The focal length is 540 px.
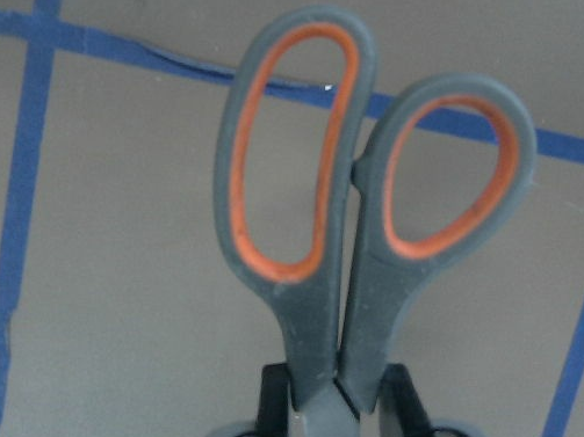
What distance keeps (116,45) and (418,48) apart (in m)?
0.114

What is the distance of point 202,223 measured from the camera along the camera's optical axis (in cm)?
21.3

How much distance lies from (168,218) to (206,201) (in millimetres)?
16

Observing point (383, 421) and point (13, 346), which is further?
point (13, 346)

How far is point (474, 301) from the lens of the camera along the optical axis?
8.94 inches

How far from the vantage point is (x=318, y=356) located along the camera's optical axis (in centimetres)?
14.1

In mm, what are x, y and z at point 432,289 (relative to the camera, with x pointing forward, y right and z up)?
(225, 58, -29)

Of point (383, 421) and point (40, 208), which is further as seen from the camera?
point (40, 208)

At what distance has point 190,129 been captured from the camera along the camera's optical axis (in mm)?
206

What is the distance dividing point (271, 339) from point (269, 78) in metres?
0.105

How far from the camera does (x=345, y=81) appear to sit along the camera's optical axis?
19.3 cm

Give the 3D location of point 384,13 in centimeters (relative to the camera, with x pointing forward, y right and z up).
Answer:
(20.2, 3.5, 7.8)

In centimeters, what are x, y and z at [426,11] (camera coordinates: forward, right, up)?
(20.3, 5.1, 7.9)

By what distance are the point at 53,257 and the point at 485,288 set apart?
0.175m

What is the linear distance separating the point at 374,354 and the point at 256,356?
9.3cm

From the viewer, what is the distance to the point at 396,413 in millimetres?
133

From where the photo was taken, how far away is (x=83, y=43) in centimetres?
19.7

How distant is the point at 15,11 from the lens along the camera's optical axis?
194 millimetres

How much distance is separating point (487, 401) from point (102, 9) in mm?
223

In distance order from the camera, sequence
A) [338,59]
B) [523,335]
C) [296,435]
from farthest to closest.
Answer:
[523,335] > [338,59] > [296,435]

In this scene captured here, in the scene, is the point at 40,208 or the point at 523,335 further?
the point at 523,335

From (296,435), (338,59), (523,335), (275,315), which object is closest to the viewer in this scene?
(275,315)

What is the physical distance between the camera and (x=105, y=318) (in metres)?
0.218
